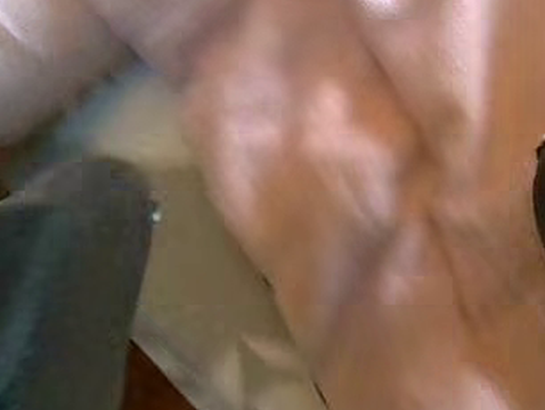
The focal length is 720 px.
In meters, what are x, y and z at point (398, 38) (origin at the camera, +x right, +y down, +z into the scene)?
(0.021, -0.028, 0.121)

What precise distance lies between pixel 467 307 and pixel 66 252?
0.213 ft

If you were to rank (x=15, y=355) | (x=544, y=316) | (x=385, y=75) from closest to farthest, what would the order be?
1. (x=15, y=355)
2. (x=544, y=316)
3. (x=385, y=75)

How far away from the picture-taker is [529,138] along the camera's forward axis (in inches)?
4.09

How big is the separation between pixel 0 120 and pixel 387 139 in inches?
3.68

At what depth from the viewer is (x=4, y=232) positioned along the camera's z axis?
0.07m

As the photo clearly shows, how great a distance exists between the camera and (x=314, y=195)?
5.03 inches

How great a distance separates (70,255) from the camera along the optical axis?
0.07 meters

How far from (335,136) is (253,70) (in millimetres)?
25

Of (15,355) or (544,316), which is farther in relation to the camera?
(544,316)

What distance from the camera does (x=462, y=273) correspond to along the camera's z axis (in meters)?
0.11

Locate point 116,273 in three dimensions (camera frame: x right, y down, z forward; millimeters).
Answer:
(-18, 8, 81)

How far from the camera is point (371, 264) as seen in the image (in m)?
0.12

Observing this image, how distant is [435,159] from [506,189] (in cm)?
1.5

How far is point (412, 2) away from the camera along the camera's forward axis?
4.68 inches

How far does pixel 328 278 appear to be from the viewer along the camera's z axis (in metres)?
0.13

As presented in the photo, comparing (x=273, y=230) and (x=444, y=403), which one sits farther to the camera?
(x=273, y=230)

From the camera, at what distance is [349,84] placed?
0.13m

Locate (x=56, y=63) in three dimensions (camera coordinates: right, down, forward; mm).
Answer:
(-47, -30, 160)

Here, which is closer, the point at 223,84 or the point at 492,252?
the point at 492,252

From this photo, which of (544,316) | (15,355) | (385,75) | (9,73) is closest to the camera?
(15,355)

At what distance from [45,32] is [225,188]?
0.167 feet
